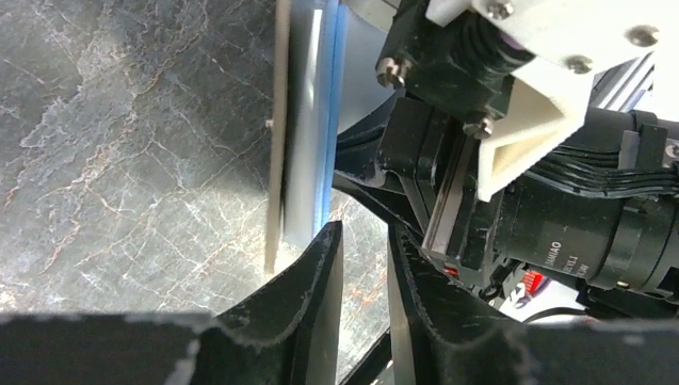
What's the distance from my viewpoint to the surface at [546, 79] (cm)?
Maybe 8.4 cm.

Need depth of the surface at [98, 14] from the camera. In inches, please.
Somewhere near 6.5 in.

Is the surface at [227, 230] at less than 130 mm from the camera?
No.

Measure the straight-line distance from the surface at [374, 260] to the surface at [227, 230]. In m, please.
Around 0.117 m, point to point.

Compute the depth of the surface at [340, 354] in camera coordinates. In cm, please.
It's 32.0 cm away.

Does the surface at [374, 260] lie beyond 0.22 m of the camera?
Yes.

